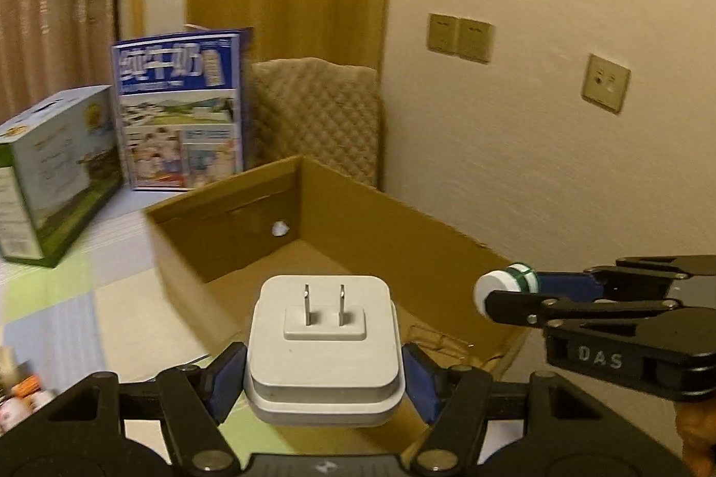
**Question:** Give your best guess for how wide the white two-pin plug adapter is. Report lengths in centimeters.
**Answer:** 5.5 cm

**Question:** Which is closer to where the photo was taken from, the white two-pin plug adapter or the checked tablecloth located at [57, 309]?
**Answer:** The white two-pin plug adapter

